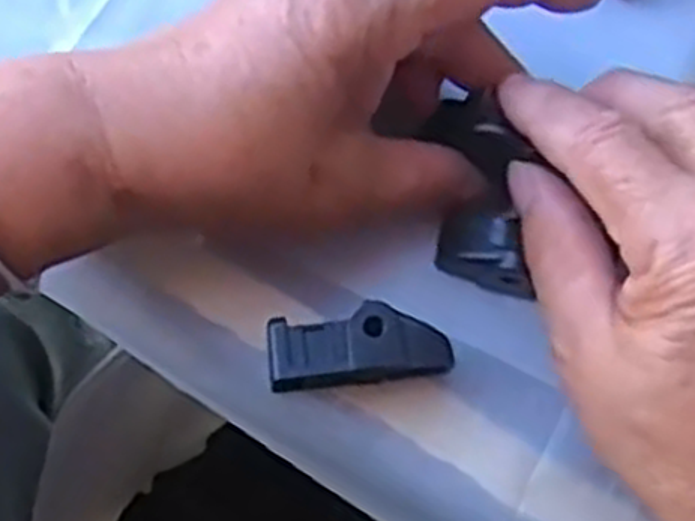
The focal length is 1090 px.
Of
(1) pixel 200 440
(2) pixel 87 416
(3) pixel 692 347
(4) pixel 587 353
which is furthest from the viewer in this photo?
(1) pixel 200 440

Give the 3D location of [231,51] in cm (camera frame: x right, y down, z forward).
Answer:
(-2.9, -5.3, 27.2)

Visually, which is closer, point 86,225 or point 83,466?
point 86,225

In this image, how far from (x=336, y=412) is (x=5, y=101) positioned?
0.127 m

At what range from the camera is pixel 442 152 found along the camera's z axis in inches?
12.39

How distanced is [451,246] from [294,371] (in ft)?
0.204

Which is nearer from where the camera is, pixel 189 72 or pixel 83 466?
pixel 189 72

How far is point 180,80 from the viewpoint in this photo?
0.886 feet

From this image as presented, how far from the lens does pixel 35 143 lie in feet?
0.861

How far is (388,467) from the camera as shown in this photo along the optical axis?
1.030 feet

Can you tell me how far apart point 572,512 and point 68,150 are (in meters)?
0.166

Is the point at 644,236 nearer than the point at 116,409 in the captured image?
Yes

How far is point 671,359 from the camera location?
252 millimetres

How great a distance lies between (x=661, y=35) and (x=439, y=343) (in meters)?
0.135

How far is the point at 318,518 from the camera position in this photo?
2.251 feet

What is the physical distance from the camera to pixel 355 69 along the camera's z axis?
274 millimetres

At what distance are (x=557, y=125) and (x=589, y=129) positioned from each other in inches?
0.39

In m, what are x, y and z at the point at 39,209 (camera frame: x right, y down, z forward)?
(-0.075, -0.012, 0.264)

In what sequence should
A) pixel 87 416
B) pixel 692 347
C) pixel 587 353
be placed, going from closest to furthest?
pixel 692 347, pixel 587 353, pixel 87 416

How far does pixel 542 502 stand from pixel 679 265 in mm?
88

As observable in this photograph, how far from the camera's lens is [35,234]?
0.875 feet

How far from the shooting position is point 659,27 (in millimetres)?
357

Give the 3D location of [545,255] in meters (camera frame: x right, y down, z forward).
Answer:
(0.052, -0.001, 0.291)
